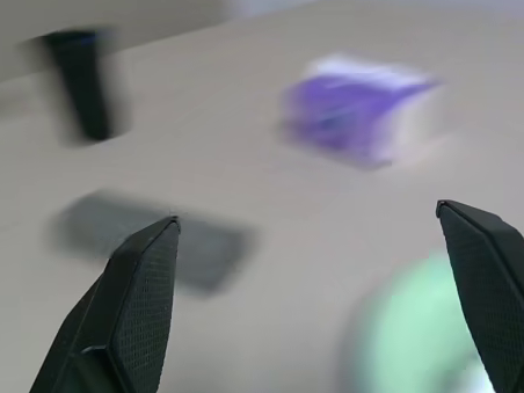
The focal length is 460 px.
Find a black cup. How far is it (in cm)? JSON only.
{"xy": [73, 51], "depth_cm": 48.1}
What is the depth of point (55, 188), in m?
0.462
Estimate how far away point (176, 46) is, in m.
0.888
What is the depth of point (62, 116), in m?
0.624
